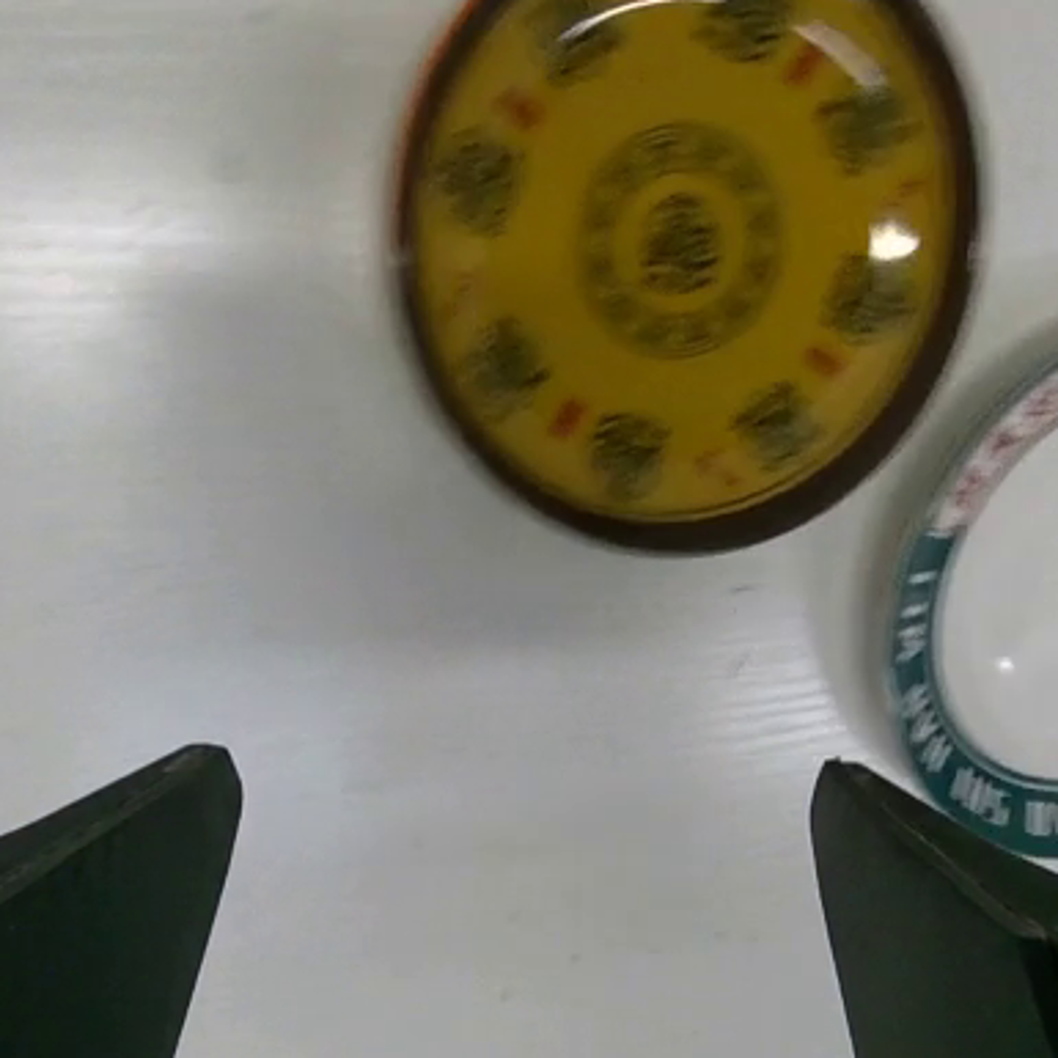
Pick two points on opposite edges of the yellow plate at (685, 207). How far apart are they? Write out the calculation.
Actual size ≈ 14.8 cm
Opposite edges: (399, 267), (968, 267)
Size in pixels = 968 - 399 = 569 px
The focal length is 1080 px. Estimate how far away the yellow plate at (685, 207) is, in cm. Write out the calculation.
Depth = focal length × actual size / size in pixels = 1080 × 14.8 / 569 = 28.1 cm
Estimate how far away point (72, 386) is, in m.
0.26
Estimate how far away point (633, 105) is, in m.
0.26
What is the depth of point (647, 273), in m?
0.27
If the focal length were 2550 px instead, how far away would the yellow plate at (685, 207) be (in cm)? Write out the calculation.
Depth = focal length × actual size / size in pixels = 2550 × 14.8 / 569 = 66.3 cm
